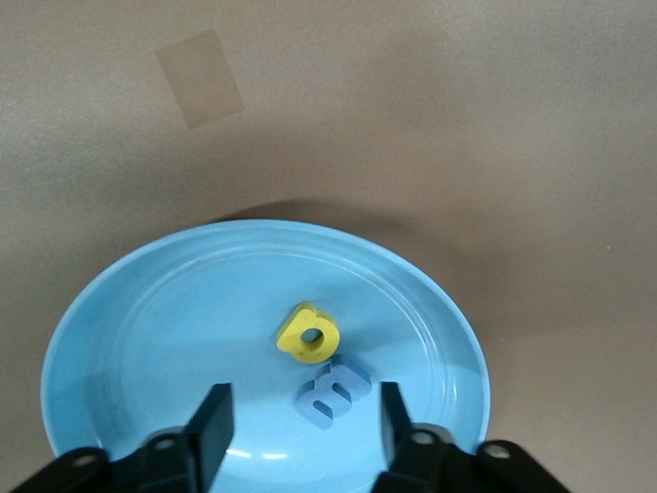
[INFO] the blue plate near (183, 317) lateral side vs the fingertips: left
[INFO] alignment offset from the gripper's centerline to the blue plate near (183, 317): 6 cm left, 3 cm up
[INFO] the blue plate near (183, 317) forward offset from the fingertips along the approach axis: 2 cm
